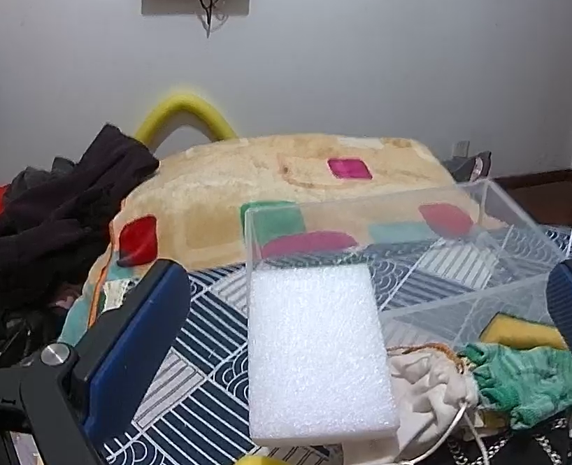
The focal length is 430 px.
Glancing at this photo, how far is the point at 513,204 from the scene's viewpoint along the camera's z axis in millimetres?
373

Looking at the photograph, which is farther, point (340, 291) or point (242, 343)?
point (242, 343)

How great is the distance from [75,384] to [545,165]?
8.436 feet

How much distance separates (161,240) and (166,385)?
15.30 inches

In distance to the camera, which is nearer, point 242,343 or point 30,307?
point 242,343

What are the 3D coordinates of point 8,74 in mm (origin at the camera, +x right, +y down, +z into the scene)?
(-1154, -537, 1385)

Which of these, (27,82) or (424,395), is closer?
(424,395)

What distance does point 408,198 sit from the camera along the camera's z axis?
0.421 meters

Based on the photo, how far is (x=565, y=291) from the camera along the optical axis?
93 millimetres

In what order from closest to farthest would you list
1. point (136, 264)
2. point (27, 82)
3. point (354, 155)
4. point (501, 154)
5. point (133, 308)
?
point (133, 308)
point (136, 264)
point (354, 155)
point (27, 82)
point (501, 154)

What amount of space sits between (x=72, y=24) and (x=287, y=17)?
854mm

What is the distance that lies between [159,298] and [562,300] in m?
0.102

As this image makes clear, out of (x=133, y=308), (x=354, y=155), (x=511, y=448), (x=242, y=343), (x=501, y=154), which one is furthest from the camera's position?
(x=501, y=154)

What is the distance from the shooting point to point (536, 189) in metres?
2.110

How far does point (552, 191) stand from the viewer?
2.092 metres

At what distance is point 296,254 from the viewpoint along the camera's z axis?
0.438 m

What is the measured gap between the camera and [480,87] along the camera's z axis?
1785 millimetres

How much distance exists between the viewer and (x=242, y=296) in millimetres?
414

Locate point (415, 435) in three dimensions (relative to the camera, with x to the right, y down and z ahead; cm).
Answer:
(6.8, 12.3, 22.5)

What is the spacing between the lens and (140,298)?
9.9cm

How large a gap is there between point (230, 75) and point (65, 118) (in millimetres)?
704

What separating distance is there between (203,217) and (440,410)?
0.544 m

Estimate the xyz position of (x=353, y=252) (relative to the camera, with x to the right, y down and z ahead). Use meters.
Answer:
(0.069, 0.021, 0.446)
